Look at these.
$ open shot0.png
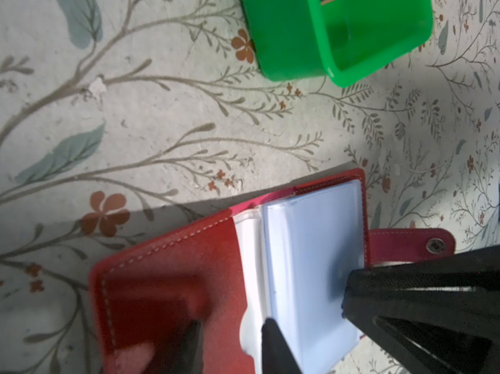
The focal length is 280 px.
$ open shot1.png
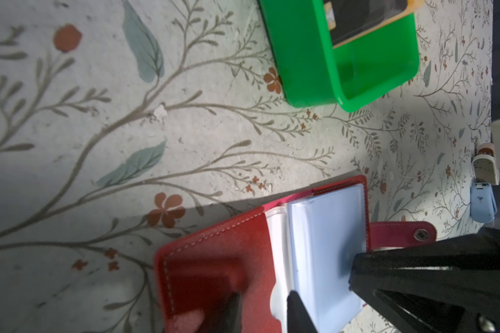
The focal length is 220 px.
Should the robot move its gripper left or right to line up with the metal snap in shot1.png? right
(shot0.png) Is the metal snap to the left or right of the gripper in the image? right
